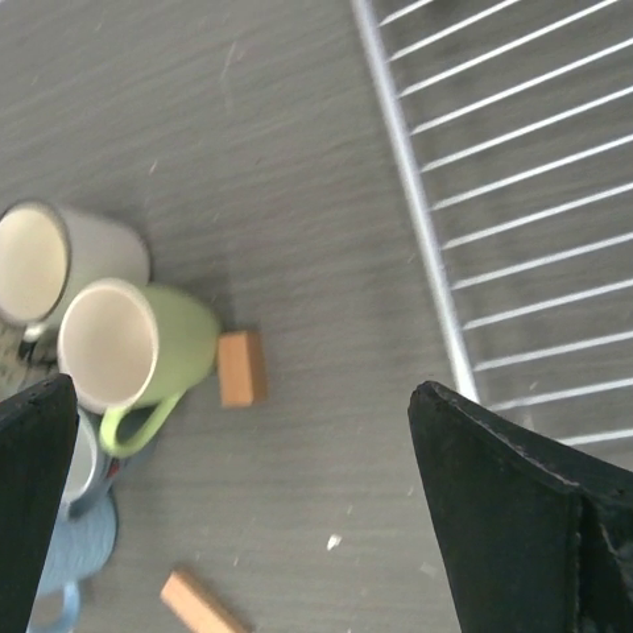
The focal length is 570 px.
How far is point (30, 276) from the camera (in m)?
0.425
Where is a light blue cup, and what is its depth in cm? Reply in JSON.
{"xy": [83, 540], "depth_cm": 45.2}
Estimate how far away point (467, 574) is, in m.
0.109
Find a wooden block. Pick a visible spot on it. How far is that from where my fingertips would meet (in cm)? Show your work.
Where the fingertips would meet: pixel (241, 393), depth ≈ 14.9 cm
Wooden block: pixel (241, 372), depth ≈ 40.4 cm
Ahead = object depth - fingertip depth = 40.4 - 14.9 = 25.5 cm
Right of the fingertips ≈ -0.5 cm
Down from the fingertips ≈ 1.7 cm
Straight-line distance = √(ahead² + right² + down²) = √(25.5² + (-0.5)² + 1.7²) = 25.6 cm
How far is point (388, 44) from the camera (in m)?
0.381
